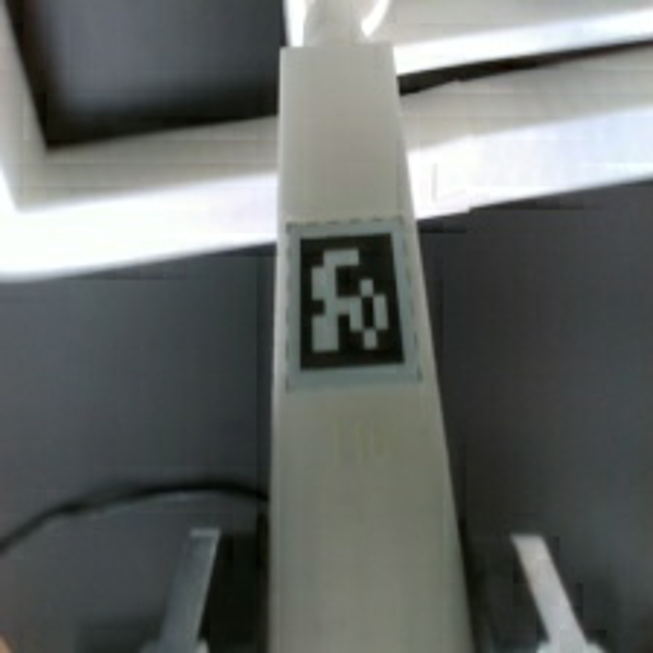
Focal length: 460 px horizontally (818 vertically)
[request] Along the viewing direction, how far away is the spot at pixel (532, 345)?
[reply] approx. 11.0 inches
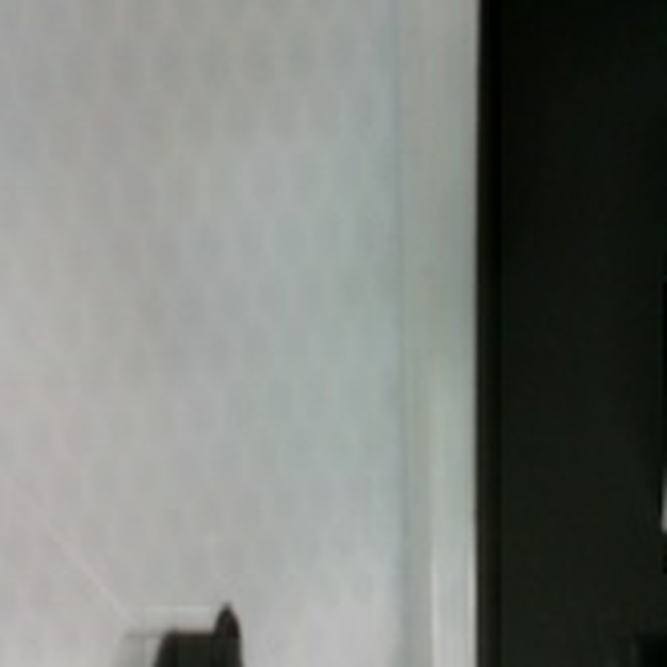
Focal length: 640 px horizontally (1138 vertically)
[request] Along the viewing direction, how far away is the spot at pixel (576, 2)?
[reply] approx. 4.3 inches
